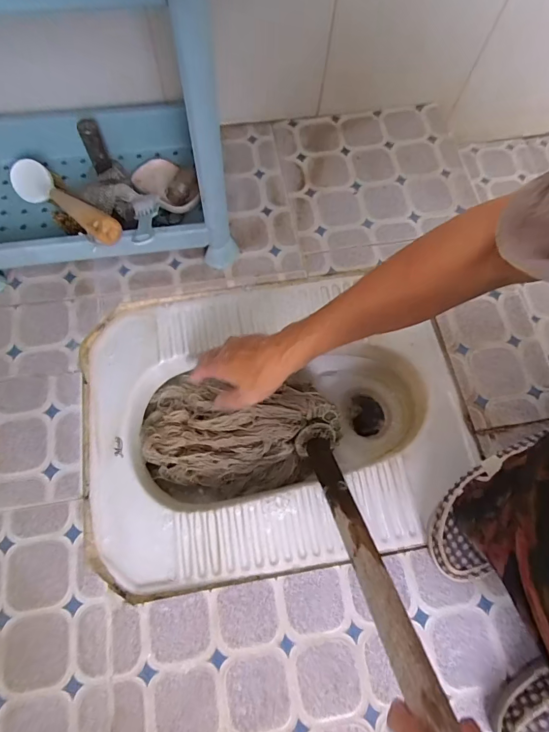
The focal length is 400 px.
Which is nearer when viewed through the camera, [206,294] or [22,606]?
[22,606]

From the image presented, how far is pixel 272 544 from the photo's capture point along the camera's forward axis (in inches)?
18.47

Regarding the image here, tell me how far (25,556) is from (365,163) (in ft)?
2.447

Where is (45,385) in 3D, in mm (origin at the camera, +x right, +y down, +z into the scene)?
(-307, 26, 525)

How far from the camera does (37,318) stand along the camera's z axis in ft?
1.824

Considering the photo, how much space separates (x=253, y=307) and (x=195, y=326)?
0.090 meters

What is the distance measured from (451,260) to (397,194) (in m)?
0.372

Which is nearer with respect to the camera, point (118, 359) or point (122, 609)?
point (122, 609)

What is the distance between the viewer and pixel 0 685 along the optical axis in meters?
0.409

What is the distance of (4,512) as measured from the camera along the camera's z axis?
1.533 ft

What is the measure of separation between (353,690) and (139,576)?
265 millimetres

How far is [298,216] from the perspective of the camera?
2.086 ft

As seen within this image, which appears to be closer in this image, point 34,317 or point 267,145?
point 34,317

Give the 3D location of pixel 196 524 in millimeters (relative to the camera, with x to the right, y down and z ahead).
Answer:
(-95, 193, 476)

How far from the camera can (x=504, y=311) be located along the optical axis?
572mm

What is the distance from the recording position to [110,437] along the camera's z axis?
0.516m

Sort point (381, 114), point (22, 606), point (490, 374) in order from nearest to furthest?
point (22, 606) → point (490, 374) → point (381, 114)

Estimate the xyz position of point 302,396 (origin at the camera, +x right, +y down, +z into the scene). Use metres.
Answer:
(0.038, 0.041, 0.538)

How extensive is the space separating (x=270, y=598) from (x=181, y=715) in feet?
0.467

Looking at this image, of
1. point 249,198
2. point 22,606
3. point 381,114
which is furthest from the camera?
point 381,114

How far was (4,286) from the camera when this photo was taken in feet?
1.886

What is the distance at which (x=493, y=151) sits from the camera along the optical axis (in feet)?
2.700

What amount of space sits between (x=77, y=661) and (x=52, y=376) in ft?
1.100
